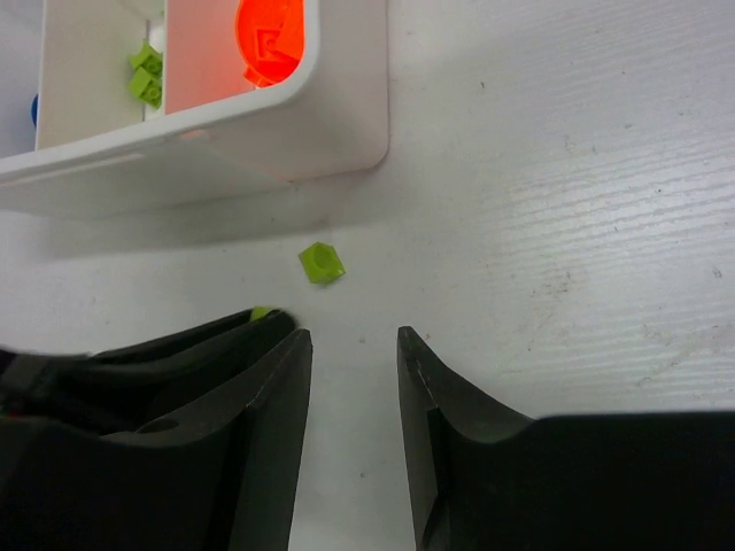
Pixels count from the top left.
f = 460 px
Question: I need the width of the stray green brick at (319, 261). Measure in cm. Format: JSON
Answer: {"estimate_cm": 1.7}

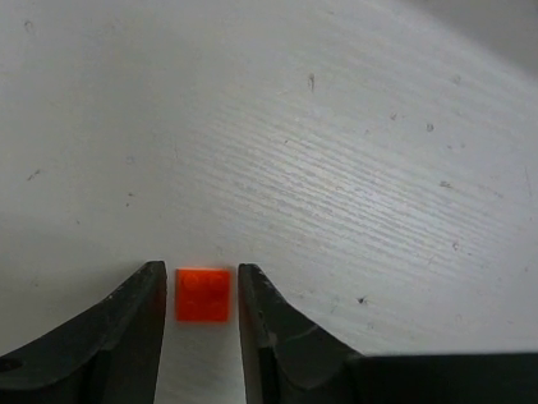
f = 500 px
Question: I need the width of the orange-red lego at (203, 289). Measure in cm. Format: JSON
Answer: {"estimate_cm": 1.7}

